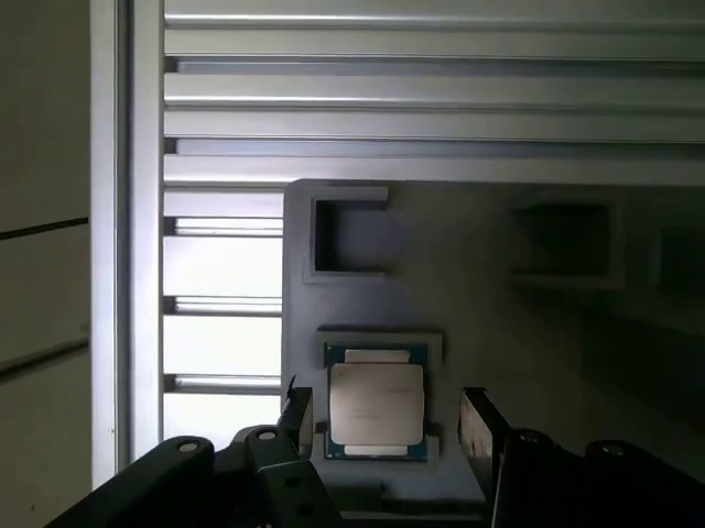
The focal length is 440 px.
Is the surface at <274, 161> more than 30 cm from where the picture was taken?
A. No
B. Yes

A.

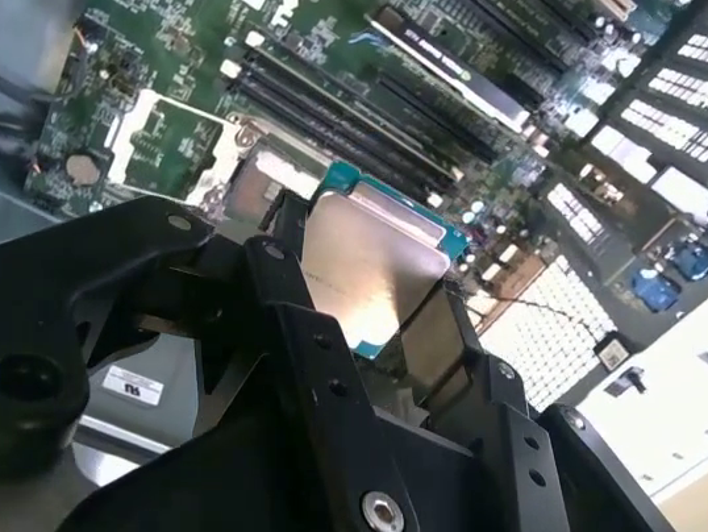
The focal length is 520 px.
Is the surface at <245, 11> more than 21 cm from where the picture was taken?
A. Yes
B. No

A.

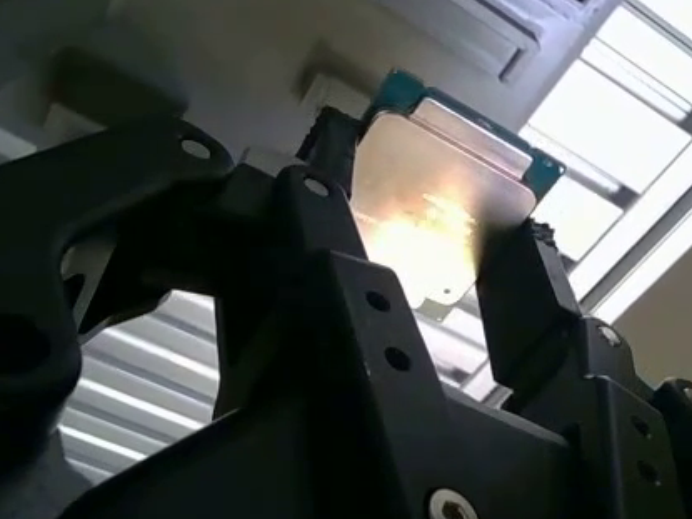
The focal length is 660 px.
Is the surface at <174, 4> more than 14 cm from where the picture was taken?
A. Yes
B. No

A.

